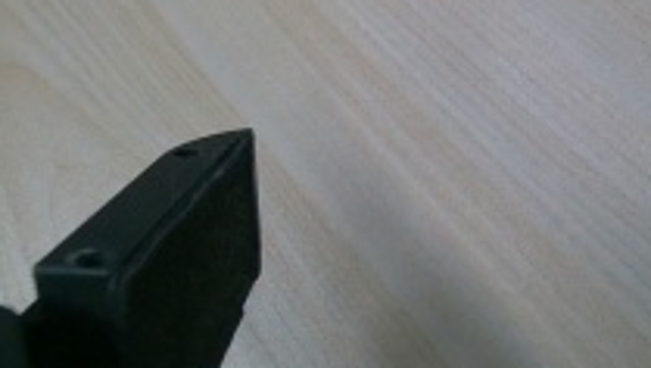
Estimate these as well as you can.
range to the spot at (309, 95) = 0.150 meters.
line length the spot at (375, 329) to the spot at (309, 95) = 0.053 meters.
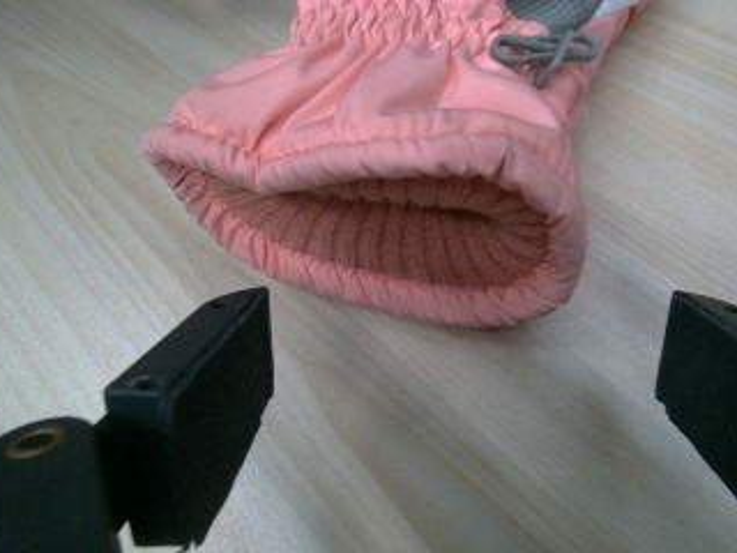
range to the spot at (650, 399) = 0.115 meters.
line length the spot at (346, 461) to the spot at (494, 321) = 0.050 meters.
